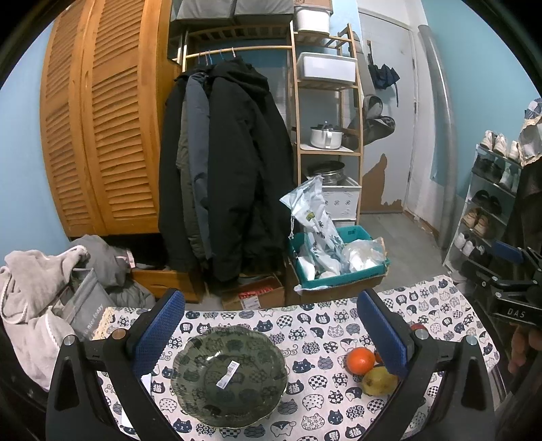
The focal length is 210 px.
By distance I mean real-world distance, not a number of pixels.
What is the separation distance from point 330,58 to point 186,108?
22.45 inches

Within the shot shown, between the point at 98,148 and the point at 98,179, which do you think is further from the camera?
the point at 98,179

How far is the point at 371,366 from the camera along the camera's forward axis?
0.327m

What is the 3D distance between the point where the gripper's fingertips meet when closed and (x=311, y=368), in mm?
361

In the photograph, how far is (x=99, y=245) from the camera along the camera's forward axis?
66.2 cm

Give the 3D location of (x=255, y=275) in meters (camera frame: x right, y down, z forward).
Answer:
(-0.070, 0.226, 0.999)

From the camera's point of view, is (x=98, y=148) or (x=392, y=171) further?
(x=392, y=171)

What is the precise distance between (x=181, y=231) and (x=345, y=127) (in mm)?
964

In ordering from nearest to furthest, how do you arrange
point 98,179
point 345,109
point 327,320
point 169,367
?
point 169,367
point 327,320
point 98,179
point 345,109

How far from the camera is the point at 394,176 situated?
1.678m

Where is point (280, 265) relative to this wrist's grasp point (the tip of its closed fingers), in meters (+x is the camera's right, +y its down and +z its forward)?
(0.053, 0.141, 0.854)

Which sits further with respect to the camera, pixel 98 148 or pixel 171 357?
pixel 98 148

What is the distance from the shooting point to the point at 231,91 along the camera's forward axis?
543 millimetres

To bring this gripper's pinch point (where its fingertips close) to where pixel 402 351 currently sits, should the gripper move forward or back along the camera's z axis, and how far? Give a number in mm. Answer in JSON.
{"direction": "back", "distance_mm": 72}

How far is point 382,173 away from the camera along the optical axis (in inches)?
65.36

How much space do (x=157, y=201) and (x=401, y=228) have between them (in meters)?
1.835

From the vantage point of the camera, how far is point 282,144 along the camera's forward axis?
31.68 inches

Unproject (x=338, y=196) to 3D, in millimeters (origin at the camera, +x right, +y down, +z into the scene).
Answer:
(300, -143, 867)

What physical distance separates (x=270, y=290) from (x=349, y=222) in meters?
0.479

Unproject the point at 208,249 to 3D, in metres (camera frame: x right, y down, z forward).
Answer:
(-0.209, 0.070, 0.690)

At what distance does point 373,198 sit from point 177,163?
68.95 inches

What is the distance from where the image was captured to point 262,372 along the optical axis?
0.377 m

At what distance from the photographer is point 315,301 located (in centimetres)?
70.1

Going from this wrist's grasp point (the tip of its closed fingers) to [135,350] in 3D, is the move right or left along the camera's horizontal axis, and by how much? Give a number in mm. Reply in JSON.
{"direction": "left", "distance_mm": 51}

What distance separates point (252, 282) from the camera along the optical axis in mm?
942

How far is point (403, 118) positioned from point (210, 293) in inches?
80.96

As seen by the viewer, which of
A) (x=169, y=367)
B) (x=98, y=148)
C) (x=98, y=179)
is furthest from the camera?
(x=98, y=179)
